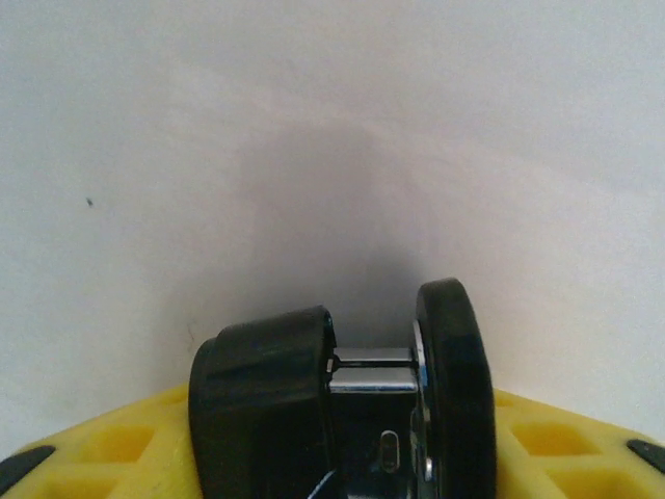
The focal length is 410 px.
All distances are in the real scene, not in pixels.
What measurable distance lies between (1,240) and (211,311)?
0.046 meters

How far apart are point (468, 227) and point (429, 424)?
0.045 m

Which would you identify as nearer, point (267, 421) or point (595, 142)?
point (267, 421)

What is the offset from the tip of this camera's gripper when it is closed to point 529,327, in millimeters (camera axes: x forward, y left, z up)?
(2, -45, 16)

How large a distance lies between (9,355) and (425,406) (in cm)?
9.0

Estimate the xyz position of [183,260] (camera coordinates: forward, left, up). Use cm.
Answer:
(8.8, 3.2, -0.2)

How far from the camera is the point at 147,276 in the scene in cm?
8.8

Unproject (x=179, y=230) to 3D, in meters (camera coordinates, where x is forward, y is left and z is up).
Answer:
(0.087, 0.033, 0.004)

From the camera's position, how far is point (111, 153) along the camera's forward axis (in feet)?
0.274

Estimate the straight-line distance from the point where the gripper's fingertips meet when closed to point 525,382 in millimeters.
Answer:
45

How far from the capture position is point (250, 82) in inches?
3.26

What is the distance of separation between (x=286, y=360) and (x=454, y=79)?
2.58 inches

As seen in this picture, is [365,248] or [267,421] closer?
[267,421]

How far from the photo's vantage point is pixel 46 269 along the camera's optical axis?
0.087m

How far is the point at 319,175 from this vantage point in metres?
0.087

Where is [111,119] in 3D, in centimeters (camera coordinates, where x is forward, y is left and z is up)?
(8.2, 4.5, 2.6)

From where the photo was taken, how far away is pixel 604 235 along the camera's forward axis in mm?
93

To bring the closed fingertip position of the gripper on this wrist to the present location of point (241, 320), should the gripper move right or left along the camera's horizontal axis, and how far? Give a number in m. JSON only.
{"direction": "left", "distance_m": 0.022}

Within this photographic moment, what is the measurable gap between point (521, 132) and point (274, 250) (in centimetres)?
5.9

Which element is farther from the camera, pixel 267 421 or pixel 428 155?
pixel 428 155

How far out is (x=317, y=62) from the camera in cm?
8.3

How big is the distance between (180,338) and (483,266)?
0.231 ft

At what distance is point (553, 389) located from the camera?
0.325 ft

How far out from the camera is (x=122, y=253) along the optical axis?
87mm
